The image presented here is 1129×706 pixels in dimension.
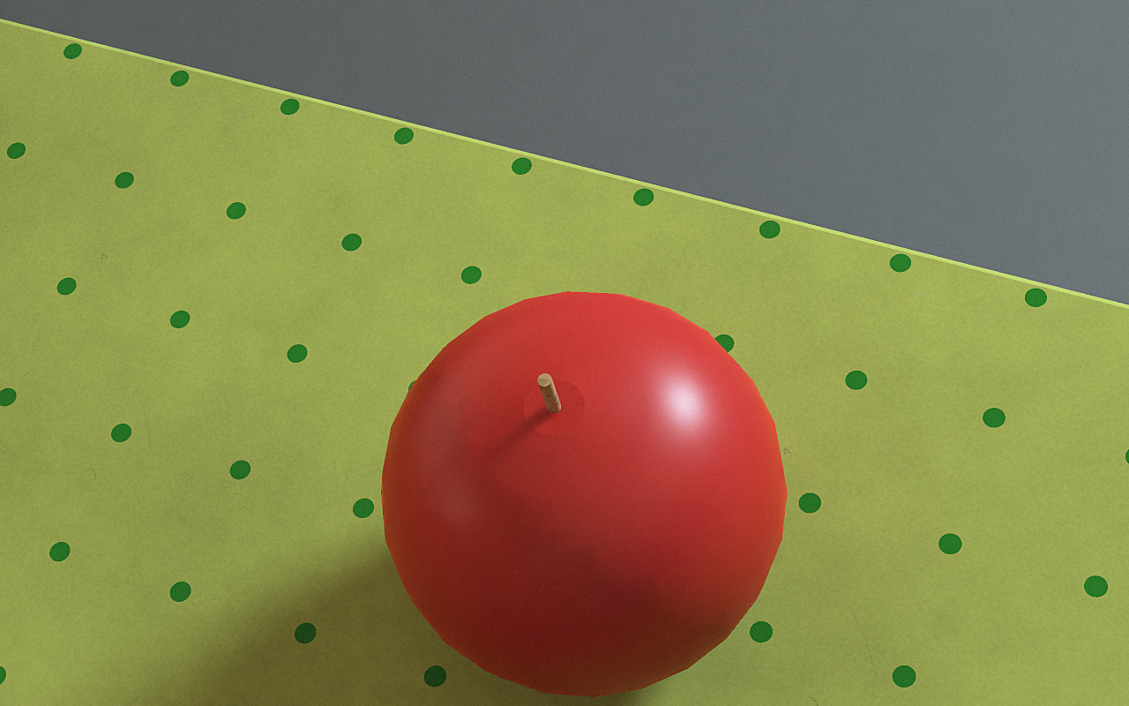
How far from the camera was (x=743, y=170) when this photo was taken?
1375 mm

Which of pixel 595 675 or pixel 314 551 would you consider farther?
pixel 314 551

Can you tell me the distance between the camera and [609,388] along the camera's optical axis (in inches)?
16.29

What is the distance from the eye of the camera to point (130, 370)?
51.2cm

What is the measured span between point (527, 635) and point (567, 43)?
1.050m

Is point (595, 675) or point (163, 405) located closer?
point (595, 675)

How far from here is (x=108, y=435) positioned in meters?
0.505

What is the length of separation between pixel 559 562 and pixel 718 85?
1.022 m

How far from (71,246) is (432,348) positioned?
90 mm

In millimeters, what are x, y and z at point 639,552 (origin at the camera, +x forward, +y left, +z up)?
(408, -13, -34)

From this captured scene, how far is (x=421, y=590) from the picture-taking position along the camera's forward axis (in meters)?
0.427

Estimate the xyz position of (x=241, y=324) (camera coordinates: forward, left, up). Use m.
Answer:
(0.514, 0.070, 0.006)

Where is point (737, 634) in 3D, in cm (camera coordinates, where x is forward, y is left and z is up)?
(46.1, -3.4, -5.5)

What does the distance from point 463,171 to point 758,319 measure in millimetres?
77

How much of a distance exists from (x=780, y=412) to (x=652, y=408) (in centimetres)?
7.6

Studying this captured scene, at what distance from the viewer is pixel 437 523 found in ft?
1.366

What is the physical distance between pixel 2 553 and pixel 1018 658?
0.209 m

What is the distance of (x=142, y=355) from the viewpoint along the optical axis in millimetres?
514

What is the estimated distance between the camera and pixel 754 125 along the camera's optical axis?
1.388 metres

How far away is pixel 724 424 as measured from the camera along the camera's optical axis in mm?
418
